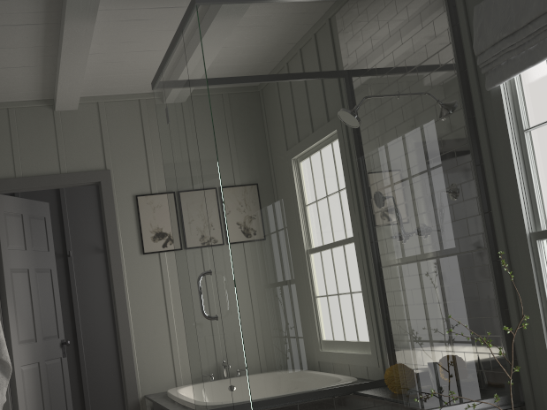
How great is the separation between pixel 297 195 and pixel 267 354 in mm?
674

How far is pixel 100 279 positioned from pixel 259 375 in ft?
13.9

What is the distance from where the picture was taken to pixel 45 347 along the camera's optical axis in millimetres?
6049

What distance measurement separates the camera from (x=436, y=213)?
3482 millimetres

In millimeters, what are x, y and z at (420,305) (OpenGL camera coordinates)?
(630, -432, -3392)

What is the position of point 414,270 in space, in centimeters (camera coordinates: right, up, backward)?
(61, -29, -341)

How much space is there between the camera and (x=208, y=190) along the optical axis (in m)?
3.43

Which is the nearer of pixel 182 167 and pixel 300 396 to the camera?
pixel 300 396

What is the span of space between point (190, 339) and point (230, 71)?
61.8 inches

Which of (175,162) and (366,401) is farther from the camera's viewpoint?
(175,162)

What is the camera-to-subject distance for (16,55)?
16.0 feet

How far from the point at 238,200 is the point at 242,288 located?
1.19ft

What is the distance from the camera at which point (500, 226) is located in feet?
11.3

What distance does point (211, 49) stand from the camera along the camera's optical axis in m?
3.29

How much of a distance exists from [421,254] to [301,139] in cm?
72

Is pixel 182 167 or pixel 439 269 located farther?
pixel 182 167

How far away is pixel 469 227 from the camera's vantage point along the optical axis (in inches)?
139

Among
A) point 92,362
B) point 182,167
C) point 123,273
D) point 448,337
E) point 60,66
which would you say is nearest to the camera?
point 448,337

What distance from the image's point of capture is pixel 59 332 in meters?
6.31

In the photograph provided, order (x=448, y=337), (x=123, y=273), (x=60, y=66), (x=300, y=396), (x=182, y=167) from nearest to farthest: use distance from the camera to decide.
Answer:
(x=300, y=396), (x=448, y=337), (x=182, y=167), (x=60, y=66), (x=123, y=273)

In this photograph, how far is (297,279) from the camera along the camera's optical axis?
324 cm

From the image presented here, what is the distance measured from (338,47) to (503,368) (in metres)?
1.51

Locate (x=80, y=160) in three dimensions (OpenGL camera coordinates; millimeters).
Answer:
(-1472, 342, -5912)
